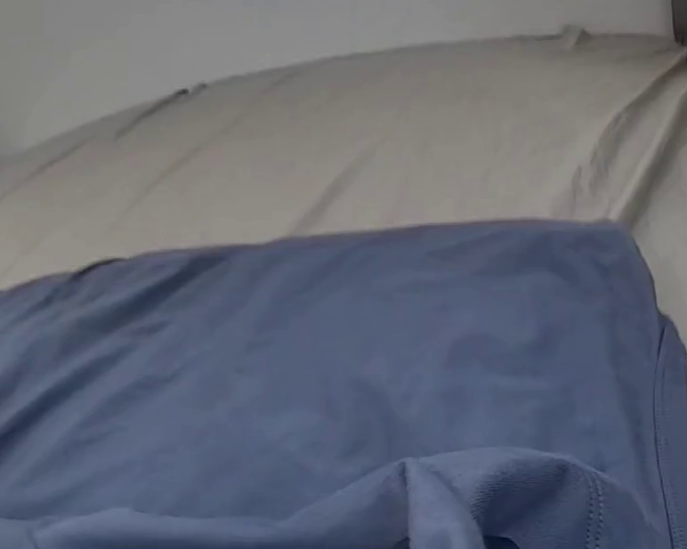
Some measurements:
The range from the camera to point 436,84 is 30 in.
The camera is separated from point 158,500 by 9 in.
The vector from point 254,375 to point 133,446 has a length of 3 in.
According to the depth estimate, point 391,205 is 17 in from the camera.
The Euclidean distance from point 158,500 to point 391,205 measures 11 in.
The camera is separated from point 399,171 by 19 in.
